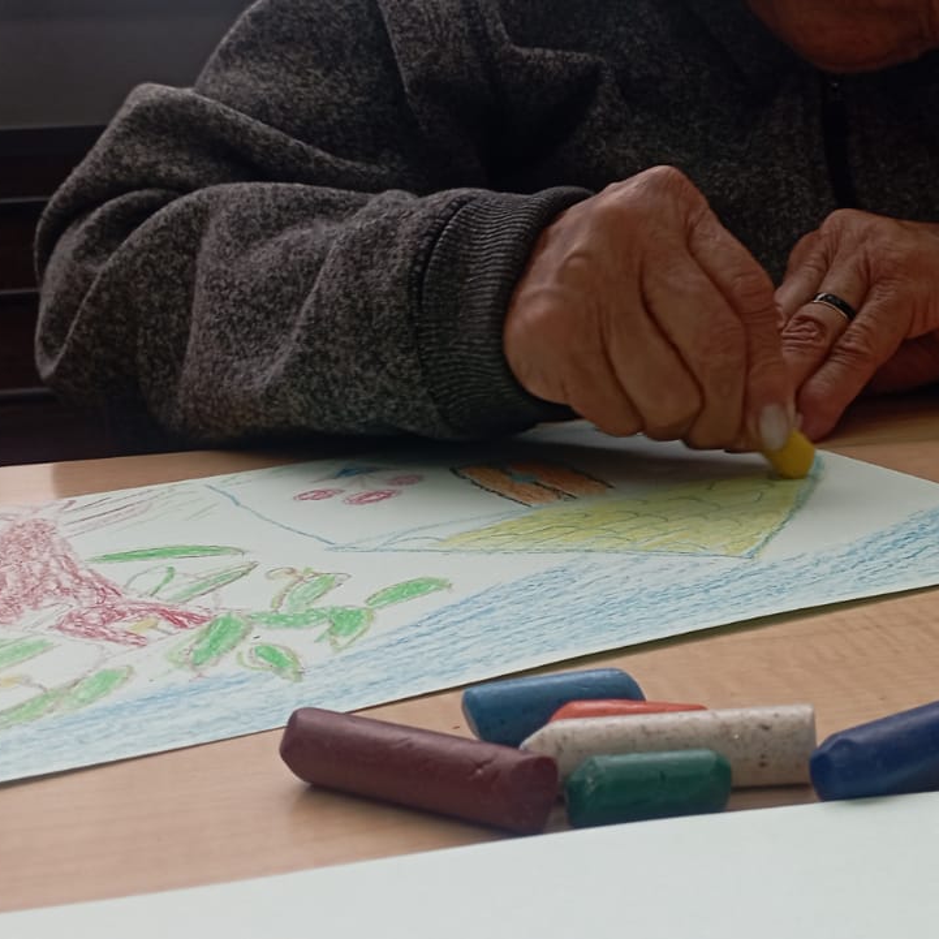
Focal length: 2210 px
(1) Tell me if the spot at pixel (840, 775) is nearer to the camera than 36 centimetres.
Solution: nope
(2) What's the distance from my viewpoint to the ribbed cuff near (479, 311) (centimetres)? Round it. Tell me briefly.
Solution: 84 centimetres, roughly.
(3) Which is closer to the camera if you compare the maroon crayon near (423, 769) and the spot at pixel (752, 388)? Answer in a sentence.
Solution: That's the maroon crayon near (423, 769).
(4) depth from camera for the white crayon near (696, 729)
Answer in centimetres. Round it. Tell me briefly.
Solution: Roughly 50 centimetres from the viewpoint.
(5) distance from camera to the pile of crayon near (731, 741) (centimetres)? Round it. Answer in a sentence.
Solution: It's about 50 centimetres away.
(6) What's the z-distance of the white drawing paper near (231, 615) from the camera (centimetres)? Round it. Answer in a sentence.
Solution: The white drawing paper near (231, 615) sits about 66 centimetres away.
